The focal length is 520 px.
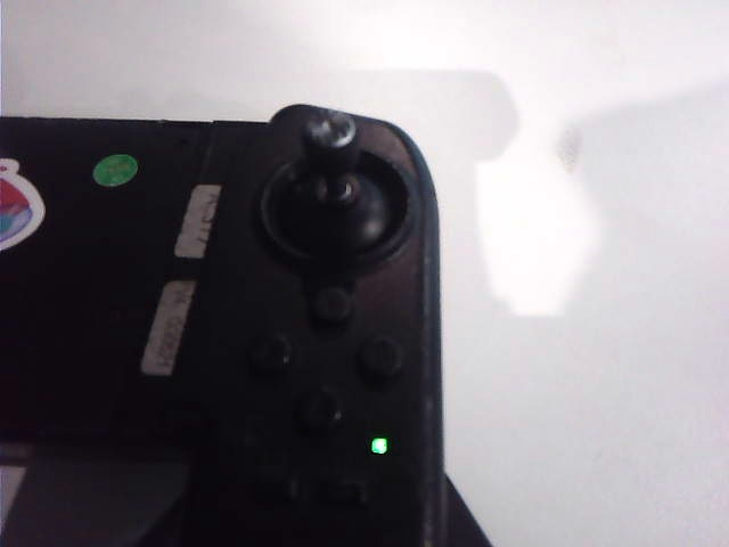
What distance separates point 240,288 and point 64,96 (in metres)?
0.128

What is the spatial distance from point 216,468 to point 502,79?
0.517 ft

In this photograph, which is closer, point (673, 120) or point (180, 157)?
point (180, 157)

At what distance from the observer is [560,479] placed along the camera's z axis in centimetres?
12.2

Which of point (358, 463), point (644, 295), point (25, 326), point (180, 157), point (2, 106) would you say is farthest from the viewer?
point (2, 106)

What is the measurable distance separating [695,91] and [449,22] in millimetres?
90

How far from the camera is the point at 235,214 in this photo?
0.329ft

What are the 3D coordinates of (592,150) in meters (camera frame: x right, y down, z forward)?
(0.071, -0.039, 0.167)

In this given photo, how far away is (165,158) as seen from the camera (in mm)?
122

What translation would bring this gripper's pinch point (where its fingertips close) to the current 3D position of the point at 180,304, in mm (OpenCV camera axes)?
(-28, -31, 5)

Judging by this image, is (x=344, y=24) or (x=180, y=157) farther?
(x=344, y=24)

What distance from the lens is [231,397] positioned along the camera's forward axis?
0.081 m

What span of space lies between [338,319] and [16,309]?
6.7 cm

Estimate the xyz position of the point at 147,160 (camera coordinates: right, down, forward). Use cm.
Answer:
(-5.3, -2.6, 12.2)

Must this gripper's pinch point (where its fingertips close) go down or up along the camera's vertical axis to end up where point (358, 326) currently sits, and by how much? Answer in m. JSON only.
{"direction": "up", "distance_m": 0.028}

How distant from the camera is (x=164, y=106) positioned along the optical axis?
0.562ft

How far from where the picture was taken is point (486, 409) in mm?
129

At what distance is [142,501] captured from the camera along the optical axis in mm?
117

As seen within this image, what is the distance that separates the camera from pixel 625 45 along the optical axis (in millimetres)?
190

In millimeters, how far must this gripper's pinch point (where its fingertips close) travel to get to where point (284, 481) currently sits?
24

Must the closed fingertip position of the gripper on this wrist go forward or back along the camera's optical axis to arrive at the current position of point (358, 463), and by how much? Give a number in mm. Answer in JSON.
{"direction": "back", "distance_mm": 21}

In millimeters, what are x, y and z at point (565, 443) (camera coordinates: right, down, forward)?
(47, 42, 126)

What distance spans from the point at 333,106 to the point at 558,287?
9.3 centimetres

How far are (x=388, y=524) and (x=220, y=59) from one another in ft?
0.540

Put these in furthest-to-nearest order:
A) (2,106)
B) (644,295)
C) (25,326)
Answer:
(2,106)
(644,295)
(25,326)

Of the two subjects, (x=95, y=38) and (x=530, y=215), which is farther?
(x=95, y=38)

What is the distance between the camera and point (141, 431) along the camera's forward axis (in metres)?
0.088
